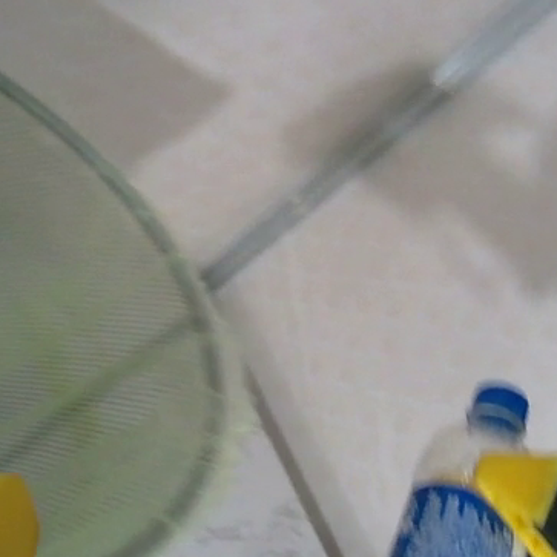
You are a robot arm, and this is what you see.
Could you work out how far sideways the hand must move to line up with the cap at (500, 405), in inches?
right 3.4
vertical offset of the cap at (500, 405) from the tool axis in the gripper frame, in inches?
down 4.8
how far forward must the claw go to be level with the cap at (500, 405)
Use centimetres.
18.9
